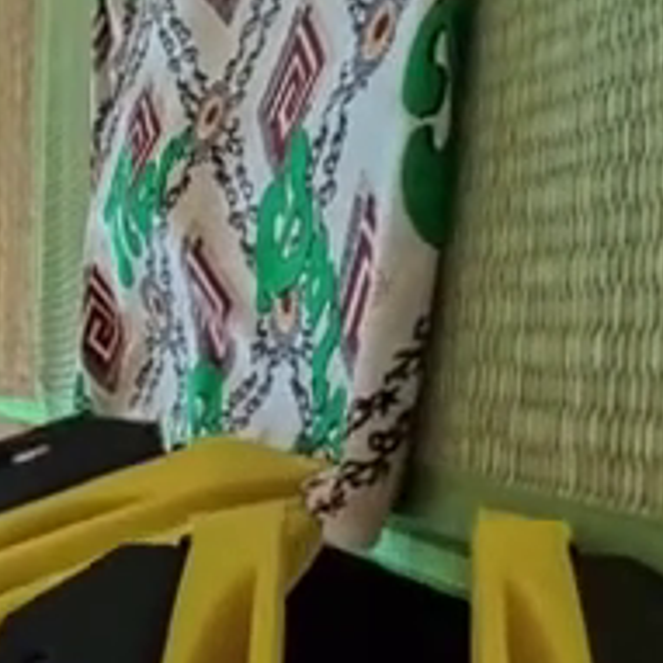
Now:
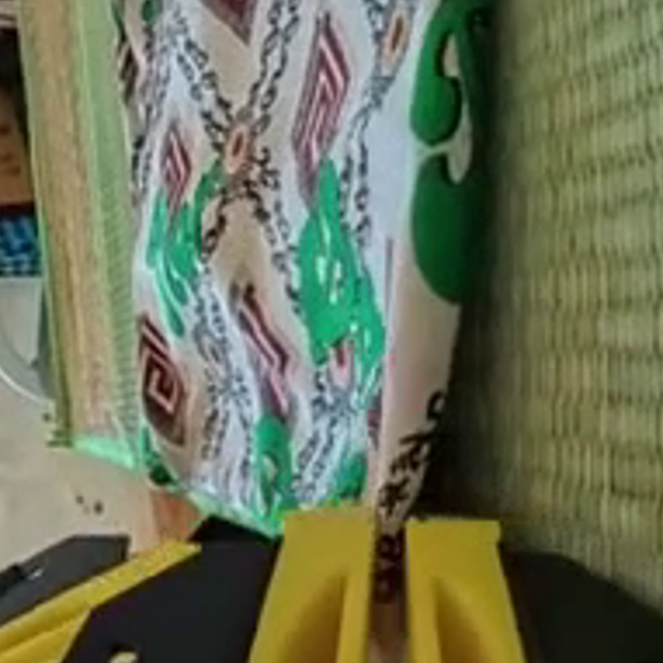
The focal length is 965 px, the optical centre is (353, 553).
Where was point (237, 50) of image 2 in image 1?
[219, 30]
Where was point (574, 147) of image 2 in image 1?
[517, 130]
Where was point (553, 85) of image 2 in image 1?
[506, 80]
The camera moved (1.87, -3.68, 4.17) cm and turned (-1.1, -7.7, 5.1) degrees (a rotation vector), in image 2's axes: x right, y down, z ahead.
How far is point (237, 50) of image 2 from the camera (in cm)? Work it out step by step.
In image 1: (219, 30)
Lens distortion: too large to triangulate
Depth ≈ 36.7 cm
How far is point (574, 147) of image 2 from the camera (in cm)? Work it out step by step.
In image 1: (517, 130)
Lens distortion: too large to triangulate
Depth ≈ 19.7 cm
